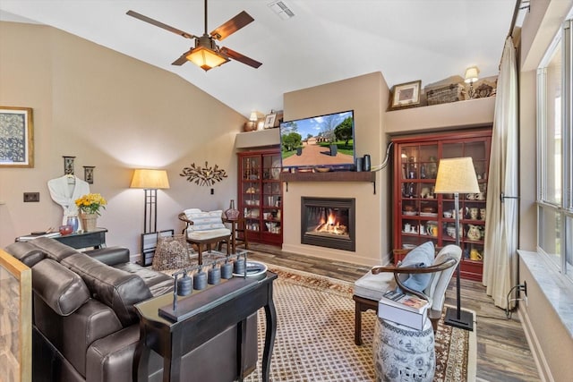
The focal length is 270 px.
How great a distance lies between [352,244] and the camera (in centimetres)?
430

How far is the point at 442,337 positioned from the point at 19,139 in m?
5.28

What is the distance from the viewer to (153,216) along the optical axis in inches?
183

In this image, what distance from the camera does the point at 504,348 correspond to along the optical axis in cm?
214

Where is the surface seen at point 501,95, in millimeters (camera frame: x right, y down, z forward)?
(2303, -1025, 2854)

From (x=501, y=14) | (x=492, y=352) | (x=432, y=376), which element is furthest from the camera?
(x=501, y=14)

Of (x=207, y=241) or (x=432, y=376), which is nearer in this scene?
(x=432, y=376)

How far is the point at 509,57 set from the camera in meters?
2.74

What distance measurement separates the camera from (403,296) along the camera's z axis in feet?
5.93

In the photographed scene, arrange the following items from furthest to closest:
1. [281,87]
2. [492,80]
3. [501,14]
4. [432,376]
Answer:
[281,87], [492,80], [501,14], [432,376]

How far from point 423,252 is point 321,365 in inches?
45.5

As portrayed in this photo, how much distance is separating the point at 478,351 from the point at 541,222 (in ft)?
4.44

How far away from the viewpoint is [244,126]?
6.20m

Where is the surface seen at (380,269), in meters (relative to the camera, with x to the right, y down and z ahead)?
(0.72, 0.60, 2.04)

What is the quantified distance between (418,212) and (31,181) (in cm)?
542

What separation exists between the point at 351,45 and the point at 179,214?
156 inches

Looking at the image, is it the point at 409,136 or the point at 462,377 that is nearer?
the point at 462,377

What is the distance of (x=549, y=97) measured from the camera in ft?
7.72

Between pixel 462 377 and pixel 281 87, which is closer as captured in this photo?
pixel 462 377

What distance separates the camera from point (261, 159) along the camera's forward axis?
579cm

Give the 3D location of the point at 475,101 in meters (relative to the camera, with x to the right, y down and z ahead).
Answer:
(2.54, -1.20, 3.57)

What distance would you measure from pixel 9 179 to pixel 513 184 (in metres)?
5.84

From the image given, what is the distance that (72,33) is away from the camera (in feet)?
12.1
